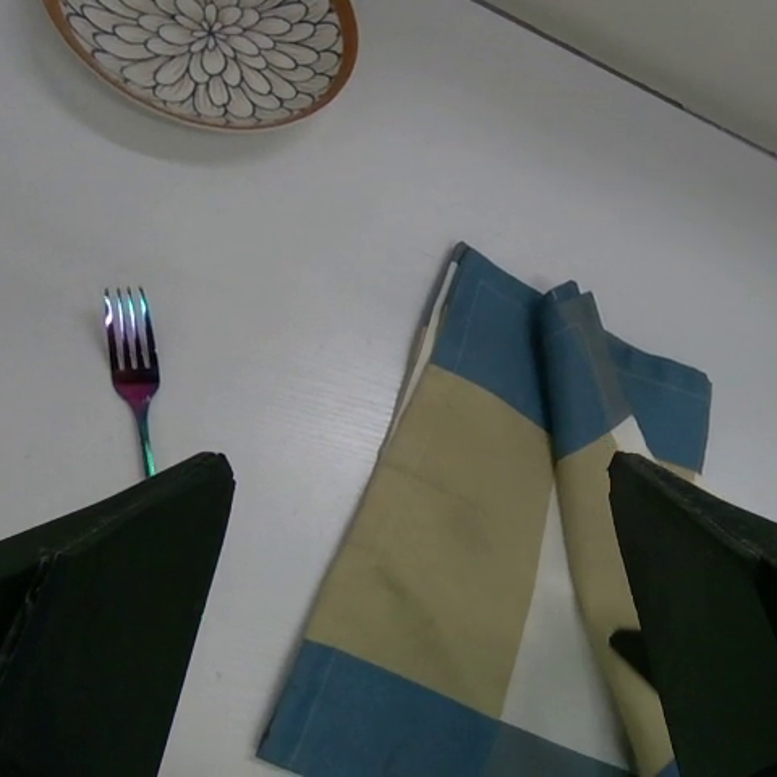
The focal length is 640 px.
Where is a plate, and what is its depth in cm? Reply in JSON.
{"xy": [242, 65], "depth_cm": 45.1}
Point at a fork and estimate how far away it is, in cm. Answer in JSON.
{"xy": [131, 335], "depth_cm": 37.5}
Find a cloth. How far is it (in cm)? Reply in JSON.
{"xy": [455, 654], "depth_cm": 40.1}
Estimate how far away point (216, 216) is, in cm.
42.0
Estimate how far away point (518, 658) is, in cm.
41.7
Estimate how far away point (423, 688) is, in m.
0.387
